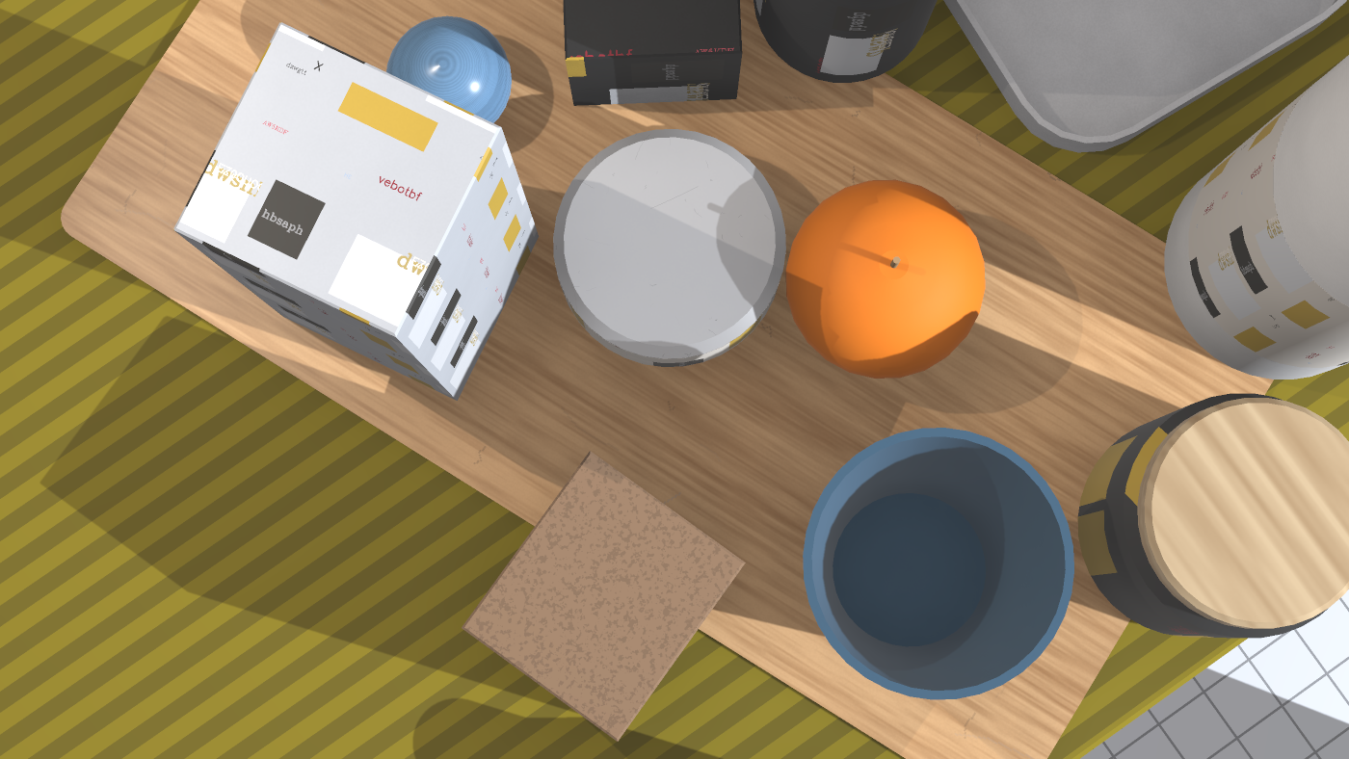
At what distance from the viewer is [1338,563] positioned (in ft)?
2.397

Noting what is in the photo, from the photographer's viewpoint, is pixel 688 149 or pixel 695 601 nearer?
pixel 695 601

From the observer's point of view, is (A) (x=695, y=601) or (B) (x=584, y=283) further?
(B) (x=584, y=283)

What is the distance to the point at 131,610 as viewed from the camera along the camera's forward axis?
2.760 feet

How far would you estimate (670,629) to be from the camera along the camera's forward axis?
2.431ft

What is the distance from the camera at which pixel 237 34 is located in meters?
0.862

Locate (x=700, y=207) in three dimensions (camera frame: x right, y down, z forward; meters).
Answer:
(0.009, -0.063, 0.820)

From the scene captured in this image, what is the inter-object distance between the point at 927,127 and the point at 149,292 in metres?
0.302

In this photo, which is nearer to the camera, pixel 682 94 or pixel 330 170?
pixel 330 170

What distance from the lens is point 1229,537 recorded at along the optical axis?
0.731m

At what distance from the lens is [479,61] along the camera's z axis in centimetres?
81.8

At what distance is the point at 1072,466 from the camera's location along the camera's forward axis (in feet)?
2.772

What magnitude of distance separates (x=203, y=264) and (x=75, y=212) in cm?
5.3

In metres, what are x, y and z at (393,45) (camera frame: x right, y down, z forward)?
(-0.107, -0.128, 0.862)

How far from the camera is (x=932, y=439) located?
2.470 feet

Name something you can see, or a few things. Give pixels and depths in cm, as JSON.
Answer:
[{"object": "box", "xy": [603, 595], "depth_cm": 74.2}]

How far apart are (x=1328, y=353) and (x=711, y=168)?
22.6 cm

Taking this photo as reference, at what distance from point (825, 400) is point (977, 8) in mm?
162
